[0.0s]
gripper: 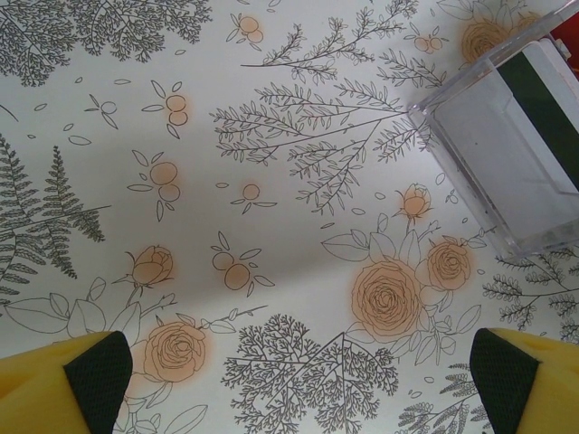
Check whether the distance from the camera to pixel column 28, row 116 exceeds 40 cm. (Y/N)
N
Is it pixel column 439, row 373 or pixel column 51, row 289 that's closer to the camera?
pixel column 51, row 289
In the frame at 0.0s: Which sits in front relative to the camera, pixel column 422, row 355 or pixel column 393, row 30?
pixel column 422, row 355
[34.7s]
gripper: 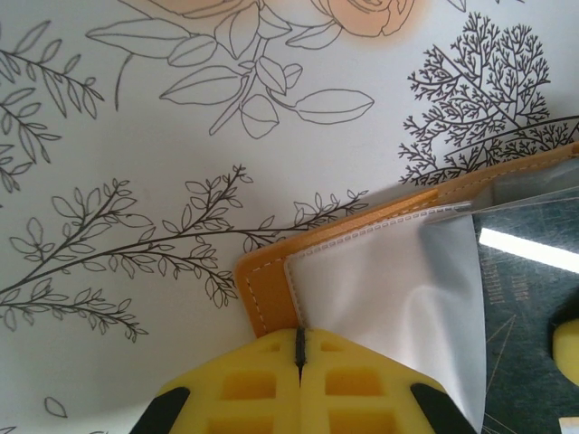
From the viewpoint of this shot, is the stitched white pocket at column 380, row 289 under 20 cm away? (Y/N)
Y
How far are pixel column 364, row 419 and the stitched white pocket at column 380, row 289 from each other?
4.0 cm
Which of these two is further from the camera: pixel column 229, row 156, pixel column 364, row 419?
pixel column 229, row 156
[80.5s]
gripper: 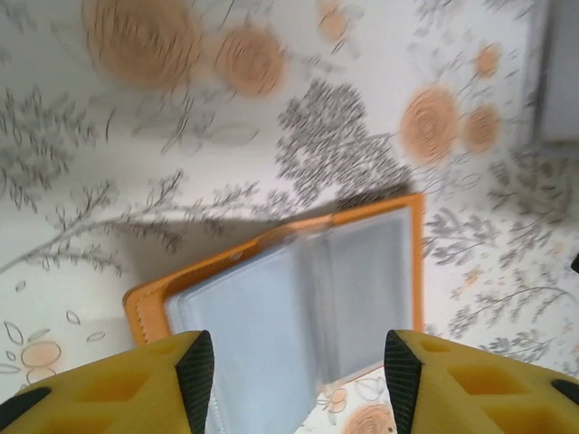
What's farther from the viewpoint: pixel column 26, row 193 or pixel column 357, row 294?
pixel column 357, row 294
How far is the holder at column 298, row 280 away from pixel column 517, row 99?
17.9 cm
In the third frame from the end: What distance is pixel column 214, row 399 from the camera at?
15.8 cm
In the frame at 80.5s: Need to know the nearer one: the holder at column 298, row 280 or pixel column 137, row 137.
pixel column 137, row 137
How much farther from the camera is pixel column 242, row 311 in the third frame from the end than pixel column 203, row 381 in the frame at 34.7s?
10.1 cm
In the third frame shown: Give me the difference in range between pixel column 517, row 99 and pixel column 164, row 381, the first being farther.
15.4 cm
